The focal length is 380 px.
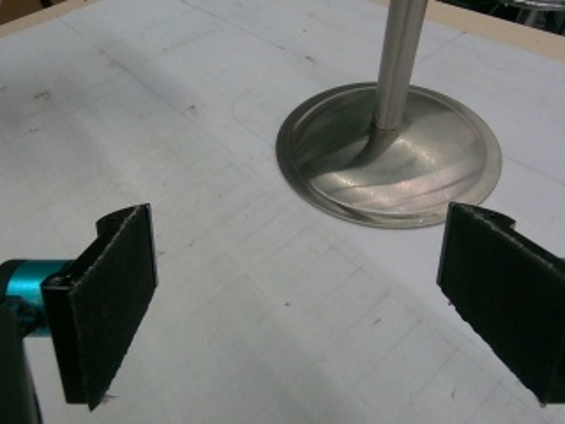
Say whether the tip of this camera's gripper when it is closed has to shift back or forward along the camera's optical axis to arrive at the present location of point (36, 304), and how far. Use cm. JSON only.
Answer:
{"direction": "back", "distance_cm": 4.5}

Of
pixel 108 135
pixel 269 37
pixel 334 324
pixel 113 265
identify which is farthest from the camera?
pixel 269 37

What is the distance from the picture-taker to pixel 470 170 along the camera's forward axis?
241mm

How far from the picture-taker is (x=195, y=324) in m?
0.19

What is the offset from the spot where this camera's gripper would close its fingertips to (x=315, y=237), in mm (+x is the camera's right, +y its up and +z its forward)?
(17, -6, 109)

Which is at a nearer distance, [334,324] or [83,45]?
[334,324]

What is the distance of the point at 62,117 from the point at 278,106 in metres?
0.19

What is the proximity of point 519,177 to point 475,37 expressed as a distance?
183mm

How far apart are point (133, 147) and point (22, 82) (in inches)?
7.35

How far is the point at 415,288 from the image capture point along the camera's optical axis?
0.644ft

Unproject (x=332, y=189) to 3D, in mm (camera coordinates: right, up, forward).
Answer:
(31, 14, 240)

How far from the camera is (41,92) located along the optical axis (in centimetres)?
35.2

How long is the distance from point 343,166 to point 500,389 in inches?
5.66

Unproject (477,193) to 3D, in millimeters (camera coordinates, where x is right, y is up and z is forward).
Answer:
(113, 11, 230)

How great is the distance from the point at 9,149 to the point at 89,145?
0.233 feet

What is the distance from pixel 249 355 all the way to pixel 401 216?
0.373 ft

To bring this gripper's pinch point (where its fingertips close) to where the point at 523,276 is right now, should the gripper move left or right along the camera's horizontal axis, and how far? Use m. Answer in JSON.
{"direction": "right", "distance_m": 0.043}

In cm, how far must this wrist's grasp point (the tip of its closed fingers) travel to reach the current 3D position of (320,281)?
9.6

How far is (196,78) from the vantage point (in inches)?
13.66

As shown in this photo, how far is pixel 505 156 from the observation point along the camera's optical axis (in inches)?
9.96

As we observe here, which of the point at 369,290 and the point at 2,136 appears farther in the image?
the point at 2,136

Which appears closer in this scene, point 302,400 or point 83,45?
point 302,400

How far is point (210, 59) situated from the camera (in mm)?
368

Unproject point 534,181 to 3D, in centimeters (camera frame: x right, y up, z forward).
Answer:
(15.0, 1.8, 23.8)

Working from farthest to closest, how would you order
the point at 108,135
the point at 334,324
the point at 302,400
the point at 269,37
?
the point at 269,37, the point at 108,135, the point at 334,324, the point at 302,400

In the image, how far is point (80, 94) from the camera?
13.53 inches

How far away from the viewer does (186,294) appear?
8.00 inches
